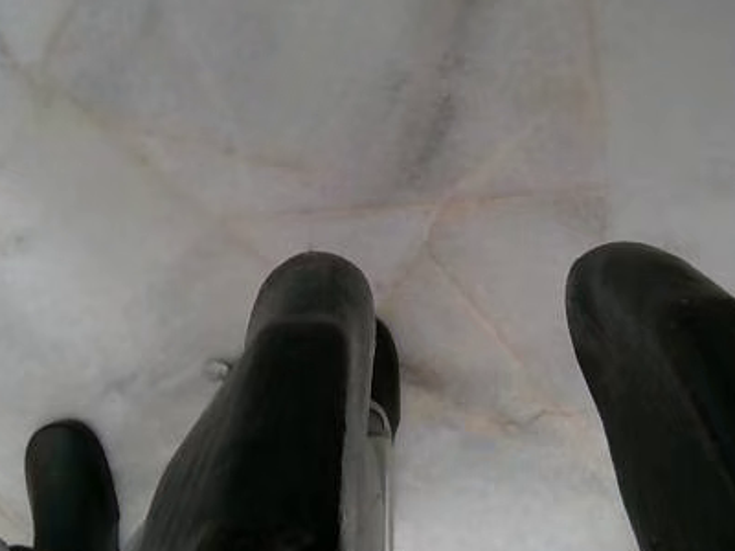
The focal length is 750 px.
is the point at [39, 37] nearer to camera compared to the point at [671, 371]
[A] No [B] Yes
[A] No
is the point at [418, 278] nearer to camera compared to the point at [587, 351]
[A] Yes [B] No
[B] No
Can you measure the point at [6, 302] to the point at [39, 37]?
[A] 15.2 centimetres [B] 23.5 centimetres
[B] 23.5 centimetres
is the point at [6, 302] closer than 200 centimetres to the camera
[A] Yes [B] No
[A] Yes
